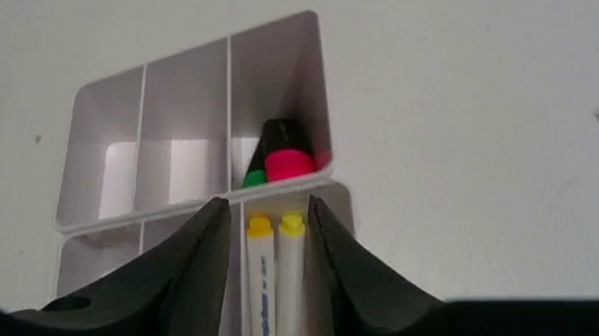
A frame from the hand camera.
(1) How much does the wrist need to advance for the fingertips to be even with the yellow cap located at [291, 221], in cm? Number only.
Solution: 5.1
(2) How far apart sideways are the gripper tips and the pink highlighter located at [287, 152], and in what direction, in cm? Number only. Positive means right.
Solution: +0.4
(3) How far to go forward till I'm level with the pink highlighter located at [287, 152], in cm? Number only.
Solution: 10.0
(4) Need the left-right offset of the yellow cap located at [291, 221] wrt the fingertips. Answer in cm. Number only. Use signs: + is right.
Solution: +0.7
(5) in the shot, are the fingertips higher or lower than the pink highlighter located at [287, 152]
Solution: lower
